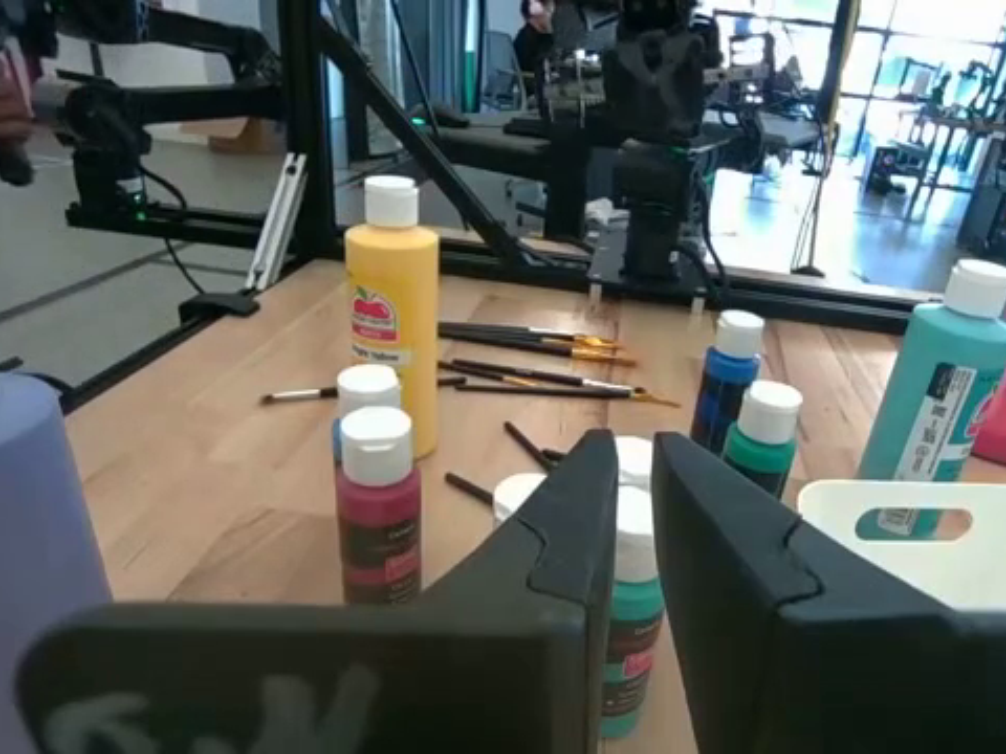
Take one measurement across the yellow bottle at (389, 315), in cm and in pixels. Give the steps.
Actual size: about 4.6 cm
Edges: (350, 315), (436, 316)
Apparent size = sqrt((436 - 350)^2 + (316 - 315)^2) = 86 px
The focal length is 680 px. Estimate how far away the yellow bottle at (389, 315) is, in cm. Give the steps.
Distance from the camera = focal length * actual size / apparent size = 680 * 4.6 / 86 = 36.4 cm
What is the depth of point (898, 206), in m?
4.946
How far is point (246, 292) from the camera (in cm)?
62.5
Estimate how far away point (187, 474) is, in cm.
37.7
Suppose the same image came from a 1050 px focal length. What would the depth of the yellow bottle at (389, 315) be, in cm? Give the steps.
Distance from the camera = focal length * actual size / apparent size = 1050 * 4.6 / 86 = 56.2 cm
